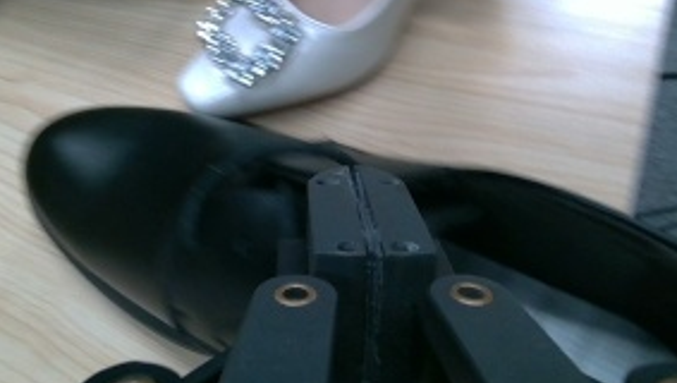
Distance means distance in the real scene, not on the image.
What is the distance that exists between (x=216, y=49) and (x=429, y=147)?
112 mm

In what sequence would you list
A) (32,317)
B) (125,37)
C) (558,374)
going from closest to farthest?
(558,374)
(32,317)
(125,37)

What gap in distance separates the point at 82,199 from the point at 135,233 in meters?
0.029

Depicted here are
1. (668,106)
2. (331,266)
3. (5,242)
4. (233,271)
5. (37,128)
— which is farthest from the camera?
(668,106)

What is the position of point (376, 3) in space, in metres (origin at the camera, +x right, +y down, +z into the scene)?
(0.018, -0.087, 0.242)

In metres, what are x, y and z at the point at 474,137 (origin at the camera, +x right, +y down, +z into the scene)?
(0.064, -0.025, 0.249)

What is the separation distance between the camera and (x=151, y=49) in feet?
0.989

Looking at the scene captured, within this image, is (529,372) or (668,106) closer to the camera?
(529,372)

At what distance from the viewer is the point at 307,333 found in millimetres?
65

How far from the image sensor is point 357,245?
0.270 ft

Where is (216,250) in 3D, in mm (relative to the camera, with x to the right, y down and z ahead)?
(-37, 18, 155)

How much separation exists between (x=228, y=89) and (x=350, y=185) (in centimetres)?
15.6

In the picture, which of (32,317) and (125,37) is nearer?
(32,317)

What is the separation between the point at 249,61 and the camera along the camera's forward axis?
24.3 centimetres

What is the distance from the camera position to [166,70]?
0.292 meters

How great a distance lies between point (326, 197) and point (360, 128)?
0.539ft

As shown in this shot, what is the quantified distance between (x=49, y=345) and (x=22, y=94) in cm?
15.9

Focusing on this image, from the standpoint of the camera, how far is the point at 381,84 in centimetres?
27.0

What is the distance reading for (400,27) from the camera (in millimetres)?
262

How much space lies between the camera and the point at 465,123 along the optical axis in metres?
0.254

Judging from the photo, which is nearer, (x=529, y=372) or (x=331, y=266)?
(x=529, y=372)

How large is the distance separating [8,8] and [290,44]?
0.229 meters

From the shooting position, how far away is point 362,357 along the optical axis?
83 millimetres
